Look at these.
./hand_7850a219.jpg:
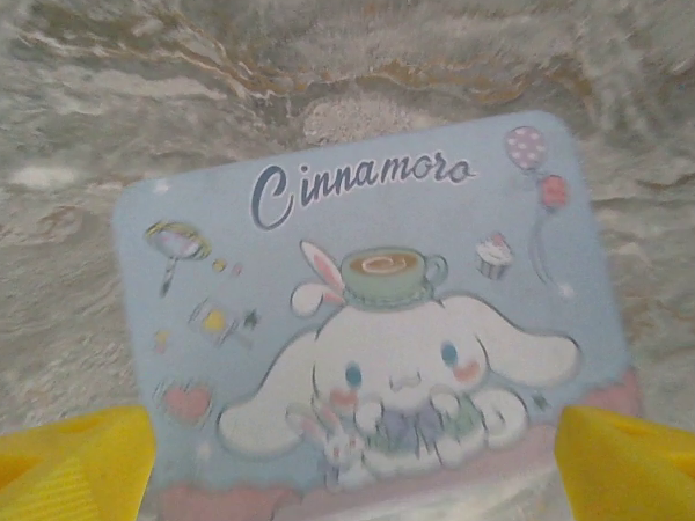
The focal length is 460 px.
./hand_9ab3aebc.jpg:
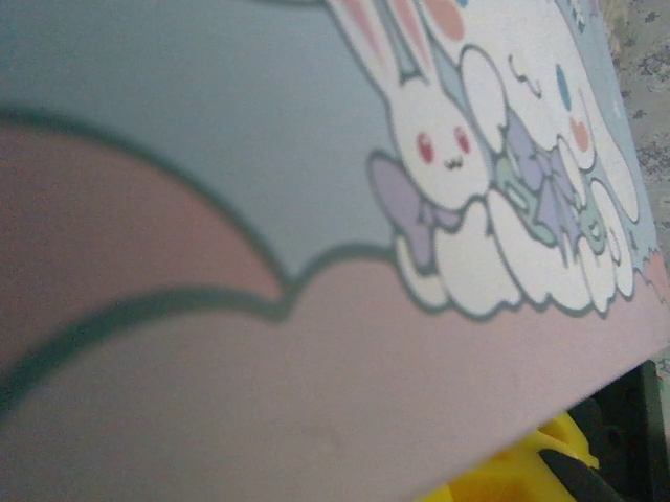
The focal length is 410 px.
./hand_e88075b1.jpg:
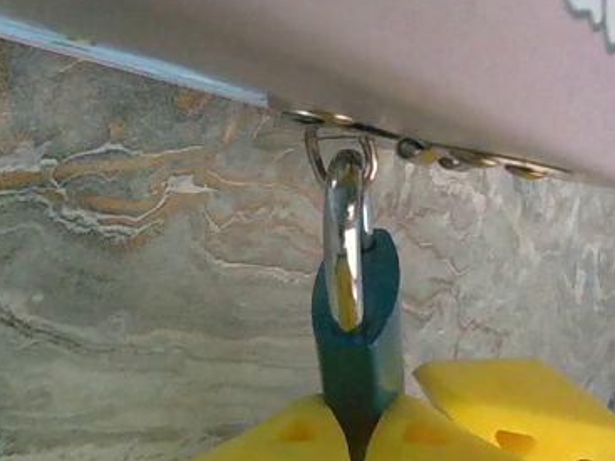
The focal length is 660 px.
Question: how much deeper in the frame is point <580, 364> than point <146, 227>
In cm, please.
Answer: 34.0

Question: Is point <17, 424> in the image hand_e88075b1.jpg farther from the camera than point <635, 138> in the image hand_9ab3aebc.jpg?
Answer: No.

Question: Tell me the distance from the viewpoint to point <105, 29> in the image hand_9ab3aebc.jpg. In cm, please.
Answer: 4.1

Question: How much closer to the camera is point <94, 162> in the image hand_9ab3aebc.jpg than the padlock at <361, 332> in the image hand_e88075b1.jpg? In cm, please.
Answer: 4.3

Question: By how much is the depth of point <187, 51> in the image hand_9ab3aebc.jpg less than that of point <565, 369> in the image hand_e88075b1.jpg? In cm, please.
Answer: 37.3

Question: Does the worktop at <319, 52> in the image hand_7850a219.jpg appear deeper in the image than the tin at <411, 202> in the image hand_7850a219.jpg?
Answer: Yes.

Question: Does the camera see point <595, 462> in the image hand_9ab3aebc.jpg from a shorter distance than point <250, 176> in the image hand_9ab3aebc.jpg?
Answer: No.

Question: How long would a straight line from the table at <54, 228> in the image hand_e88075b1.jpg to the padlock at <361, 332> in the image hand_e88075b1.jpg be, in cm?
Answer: 5.1

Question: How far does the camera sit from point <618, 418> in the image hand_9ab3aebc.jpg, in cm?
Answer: 14.2

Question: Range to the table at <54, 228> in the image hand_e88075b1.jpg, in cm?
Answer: 10.3

